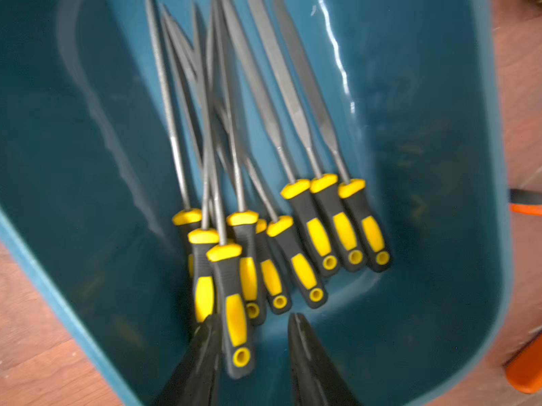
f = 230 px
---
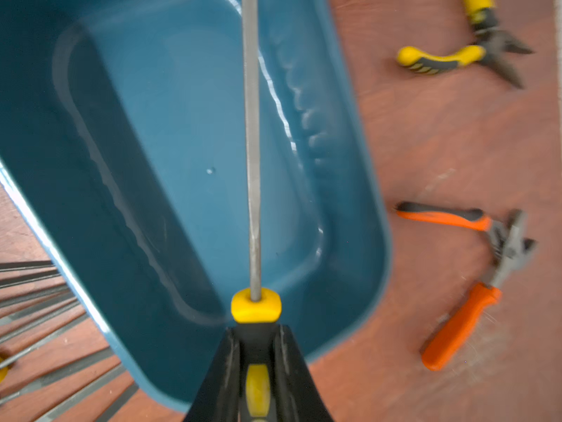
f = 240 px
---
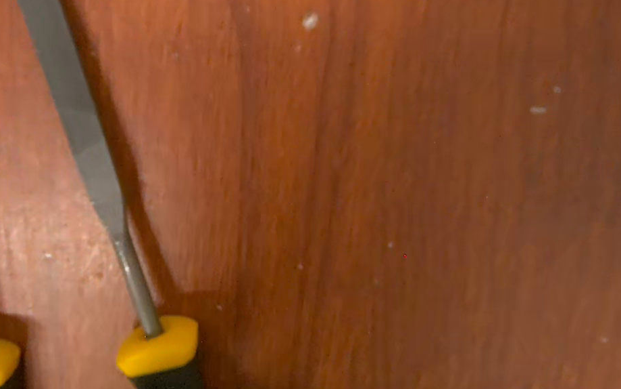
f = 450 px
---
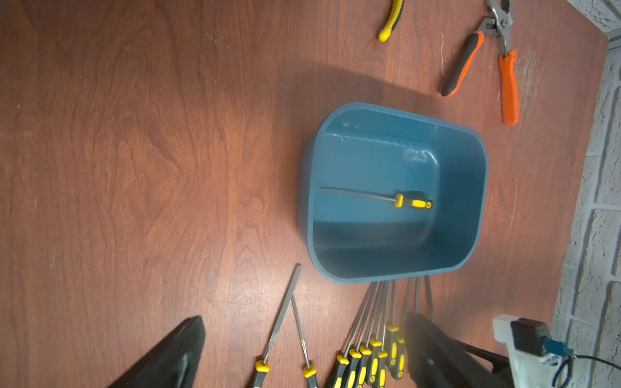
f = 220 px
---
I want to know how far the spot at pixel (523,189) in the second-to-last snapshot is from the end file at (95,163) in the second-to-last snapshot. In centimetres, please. 8.4
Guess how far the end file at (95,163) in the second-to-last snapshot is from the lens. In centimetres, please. 8.2
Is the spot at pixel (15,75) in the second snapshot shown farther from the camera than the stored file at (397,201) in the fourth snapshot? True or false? false
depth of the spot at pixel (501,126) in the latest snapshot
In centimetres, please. 38.4
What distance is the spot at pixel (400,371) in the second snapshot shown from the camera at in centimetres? 28.2
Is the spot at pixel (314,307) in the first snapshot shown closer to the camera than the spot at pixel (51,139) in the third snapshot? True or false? false
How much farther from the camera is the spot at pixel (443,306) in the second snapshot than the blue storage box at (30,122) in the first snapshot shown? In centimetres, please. 21.2
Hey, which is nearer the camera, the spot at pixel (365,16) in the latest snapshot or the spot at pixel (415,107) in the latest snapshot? spot at pixel (365,16) in the latest snapshot
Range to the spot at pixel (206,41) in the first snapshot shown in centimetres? 11.2
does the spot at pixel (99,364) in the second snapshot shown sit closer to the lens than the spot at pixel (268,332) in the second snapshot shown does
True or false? false
